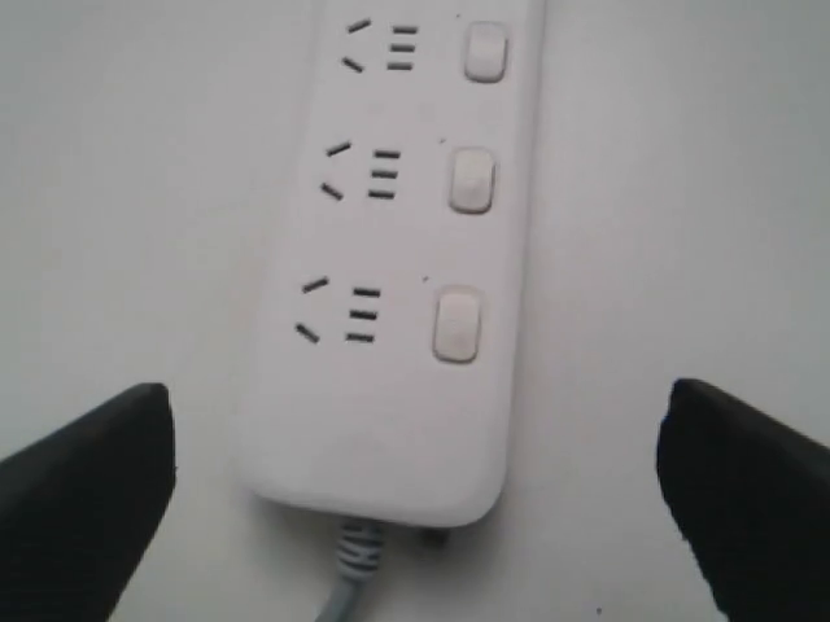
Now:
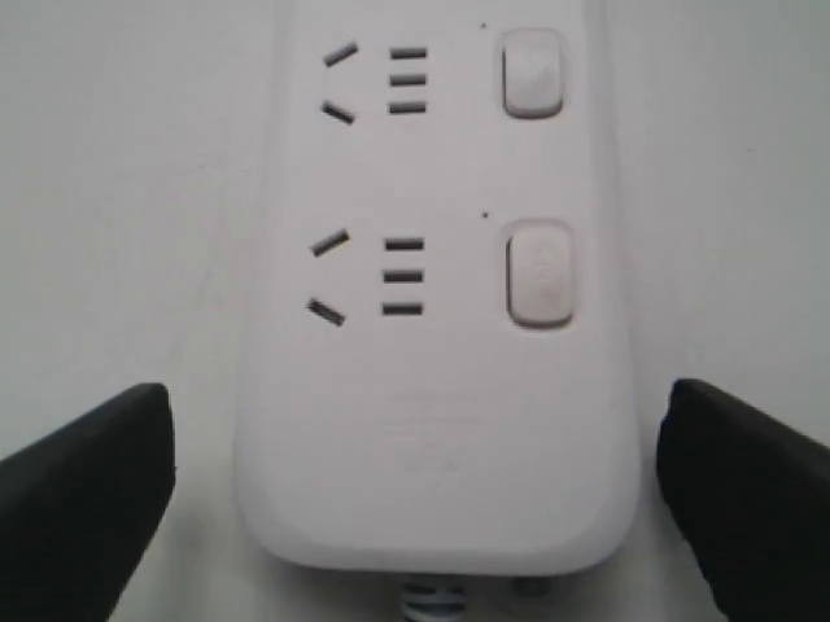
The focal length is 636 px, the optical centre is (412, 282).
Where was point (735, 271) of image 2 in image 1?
[612, 331]
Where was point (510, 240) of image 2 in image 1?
[439, 300]
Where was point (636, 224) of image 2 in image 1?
[546, 288]
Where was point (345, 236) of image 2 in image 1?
[326, 281]
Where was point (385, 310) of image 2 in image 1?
[348, 337]
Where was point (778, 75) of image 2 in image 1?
[671, 186]
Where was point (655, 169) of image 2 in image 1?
[567, 247]
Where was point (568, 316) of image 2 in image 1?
[472, 357]
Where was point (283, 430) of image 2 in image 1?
[269, 412]
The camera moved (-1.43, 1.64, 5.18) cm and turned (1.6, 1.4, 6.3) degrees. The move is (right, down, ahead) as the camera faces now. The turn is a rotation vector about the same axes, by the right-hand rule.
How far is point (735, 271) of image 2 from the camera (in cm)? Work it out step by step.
Match in image 1: (612, 331)
Lens distortion: small
Without the rotation = (612, 331) rotated by (-1.6, -1.4, -6.3) degrees = (601, 327)
Parallax in x = 601 - 735 = -134 px
Pixels from centre = 601 - 412 = 189 px
Depth = (focal length * move right - pixels from centre * move ahead) / parallax = (636 * (-1.43) - 189 * 5.18) / (-134) = (-909.48 - 979.02) / (-134) = -1888.5 / (-134) = 14.1 cm
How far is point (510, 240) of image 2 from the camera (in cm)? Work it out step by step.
Match in image 1: (439, 300)
Lens distortion: small
Without the rotation = (439, 300) rotated by (-1.6, -1.4, -6.3) degrees = (426, 316)
Parallax in x = 426 - 510 = -84 px
Pixels from centre = 426 - 412 = 14 px
Depth = (focal length * move right - pixels from centre * move ahead) / parallax = (636 * (-1.43) - 14 * 5.18) / (-84) = (-909.48 - 72.52) / (-84) = -982 / (-84) = 11.7 cm
